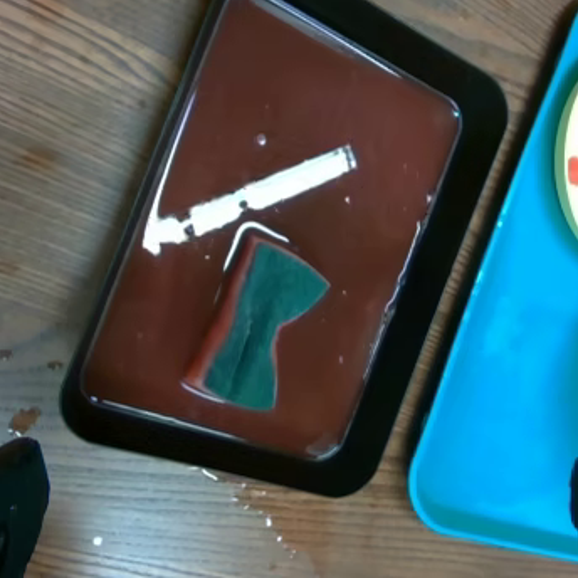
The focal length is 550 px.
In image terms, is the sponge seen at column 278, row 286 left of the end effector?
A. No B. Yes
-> B
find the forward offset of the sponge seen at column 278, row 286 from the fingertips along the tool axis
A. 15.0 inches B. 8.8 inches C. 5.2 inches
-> B
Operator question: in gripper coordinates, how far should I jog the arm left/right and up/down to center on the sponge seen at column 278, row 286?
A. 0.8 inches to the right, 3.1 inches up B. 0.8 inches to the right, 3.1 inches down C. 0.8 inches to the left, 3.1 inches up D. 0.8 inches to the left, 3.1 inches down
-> D
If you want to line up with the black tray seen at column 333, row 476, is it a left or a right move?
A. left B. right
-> B
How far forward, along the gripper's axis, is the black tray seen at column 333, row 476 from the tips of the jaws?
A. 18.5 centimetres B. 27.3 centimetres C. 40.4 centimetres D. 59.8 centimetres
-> A
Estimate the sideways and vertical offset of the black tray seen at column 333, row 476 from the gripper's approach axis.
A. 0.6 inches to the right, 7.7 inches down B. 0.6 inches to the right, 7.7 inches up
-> A
